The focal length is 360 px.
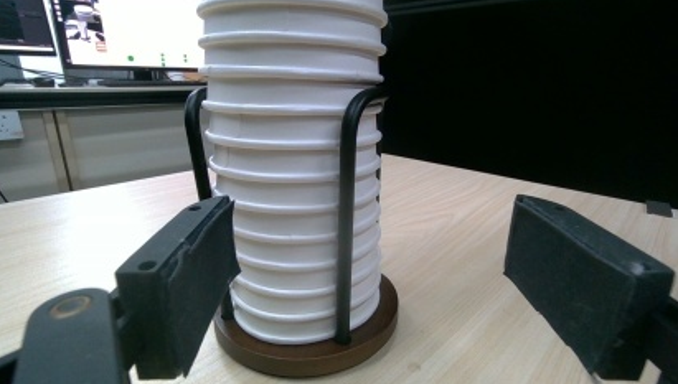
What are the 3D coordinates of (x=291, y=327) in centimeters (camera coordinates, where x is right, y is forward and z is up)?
(-2.3, 17.0, -6.5)

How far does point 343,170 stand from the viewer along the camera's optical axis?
0.147 metres

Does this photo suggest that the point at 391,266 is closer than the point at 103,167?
Yes

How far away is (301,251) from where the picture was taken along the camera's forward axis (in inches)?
6.29

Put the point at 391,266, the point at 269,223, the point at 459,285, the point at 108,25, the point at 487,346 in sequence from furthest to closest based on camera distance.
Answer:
the point at 108,25, the point at 391,266, the point at 459,285, the point at 487,346, the point at 269,223

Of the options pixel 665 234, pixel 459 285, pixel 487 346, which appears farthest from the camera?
pixel 665 234

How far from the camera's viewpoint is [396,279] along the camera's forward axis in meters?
0.254

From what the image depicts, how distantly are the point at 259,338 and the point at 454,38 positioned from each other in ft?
2.278

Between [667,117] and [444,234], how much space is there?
42.8 centimetres

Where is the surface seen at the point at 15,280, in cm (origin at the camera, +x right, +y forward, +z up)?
(-22.2, 24.1, -6.1)

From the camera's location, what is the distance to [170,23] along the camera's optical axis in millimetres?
1606

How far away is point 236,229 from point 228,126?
47mm

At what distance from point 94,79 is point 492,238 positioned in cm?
171.8

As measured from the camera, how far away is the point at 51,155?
118.6cm

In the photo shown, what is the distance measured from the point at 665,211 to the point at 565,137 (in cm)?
22.3

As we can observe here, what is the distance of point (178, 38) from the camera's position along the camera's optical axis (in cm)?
163.9

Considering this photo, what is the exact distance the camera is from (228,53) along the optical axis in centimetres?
14.2

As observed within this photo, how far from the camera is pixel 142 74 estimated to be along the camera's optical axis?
163.8 cm

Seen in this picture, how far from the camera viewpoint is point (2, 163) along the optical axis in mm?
1108

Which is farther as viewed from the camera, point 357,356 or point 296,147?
point 357,356

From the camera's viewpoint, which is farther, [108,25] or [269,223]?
[108,25]

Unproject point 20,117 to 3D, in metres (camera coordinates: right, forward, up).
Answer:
(-1.005, 1.111, 0.234)
